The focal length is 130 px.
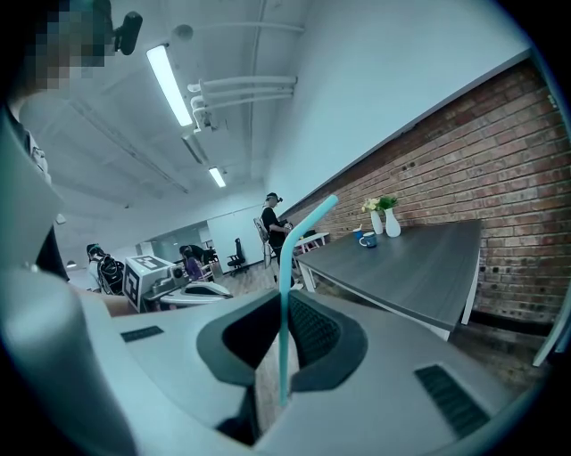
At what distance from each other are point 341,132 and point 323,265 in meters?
1.190

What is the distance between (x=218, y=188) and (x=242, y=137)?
2451 mm

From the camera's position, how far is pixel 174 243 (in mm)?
4423

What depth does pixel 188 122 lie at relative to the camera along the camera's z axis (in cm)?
137.1

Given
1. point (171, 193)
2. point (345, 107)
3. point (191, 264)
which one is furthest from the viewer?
point (171, 193)

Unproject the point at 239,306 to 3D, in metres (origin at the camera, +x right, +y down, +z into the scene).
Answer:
(-0.029, 0.051, 0.075)

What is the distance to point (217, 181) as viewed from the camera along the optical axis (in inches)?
140.20

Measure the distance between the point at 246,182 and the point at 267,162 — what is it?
140.4 centimetres

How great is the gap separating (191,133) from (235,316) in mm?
2512

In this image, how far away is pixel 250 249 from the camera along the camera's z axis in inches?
178.60

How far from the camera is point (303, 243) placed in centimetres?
204.3

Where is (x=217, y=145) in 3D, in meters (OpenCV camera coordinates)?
(-1.228, -1.441, 2.070)

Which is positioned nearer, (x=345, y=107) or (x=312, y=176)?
(x=345, y=107)

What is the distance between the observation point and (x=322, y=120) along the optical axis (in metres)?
1.211

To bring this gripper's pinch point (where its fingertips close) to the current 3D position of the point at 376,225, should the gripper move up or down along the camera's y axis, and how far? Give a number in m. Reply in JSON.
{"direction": "up", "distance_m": 0.051}

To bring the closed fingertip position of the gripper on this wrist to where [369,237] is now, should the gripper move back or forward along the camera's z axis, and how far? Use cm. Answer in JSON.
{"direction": "forward", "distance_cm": 68.7}

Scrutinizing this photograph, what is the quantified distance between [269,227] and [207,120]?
1900 millimetres

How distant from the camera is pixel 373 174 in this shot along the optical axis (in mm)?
1052

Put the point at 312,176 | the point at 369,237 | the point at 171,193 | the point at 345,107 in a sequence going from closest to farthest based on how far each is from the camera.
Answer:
the point at 369,237
the point at 345,107
the point at 312,176
the point at 171,193

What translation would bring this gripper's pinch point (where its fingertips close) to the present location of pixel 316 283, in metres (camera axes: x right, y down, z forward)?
(0.521, 0.924, 2.021)

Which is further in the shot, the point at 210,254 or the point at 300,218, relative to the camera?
the point at 210,254

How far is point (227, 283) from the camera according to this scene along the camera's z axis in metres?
3.470

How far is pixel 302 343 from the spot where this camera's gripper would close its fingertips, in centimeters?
4.6

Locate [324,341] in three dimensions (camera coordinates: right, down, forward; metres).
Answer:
(0.022, 0.066, 0.061)

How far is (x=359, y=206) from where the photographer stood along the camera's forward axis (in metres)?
1.349

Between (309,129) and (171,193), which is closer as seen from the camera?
(309,129)

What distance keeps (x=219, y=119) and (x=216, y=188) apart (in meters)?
3.105
